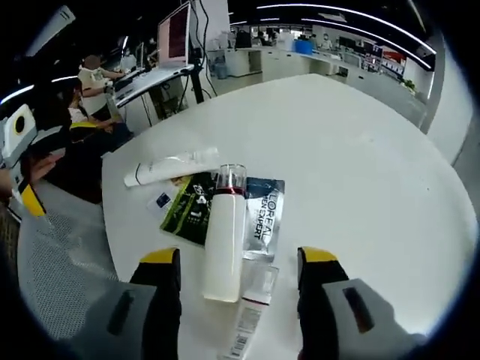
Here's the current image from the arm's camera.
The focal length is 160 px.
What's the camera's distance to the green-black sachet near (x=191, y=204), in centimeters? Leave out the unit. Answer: 22.1
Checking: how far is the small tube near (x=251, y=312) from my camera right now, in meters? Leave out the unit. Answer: 0.109
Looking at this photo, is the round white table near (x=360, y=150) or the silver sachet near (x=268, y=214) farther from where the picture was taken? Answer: round white table
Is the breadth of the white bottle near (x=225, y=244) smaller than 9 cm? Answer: yes
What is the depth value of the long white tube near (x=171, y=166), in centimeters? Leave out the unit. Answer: 24.9
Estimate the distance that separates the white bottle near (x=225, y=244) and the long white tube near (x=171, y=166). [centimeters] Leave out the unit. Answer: 16.9
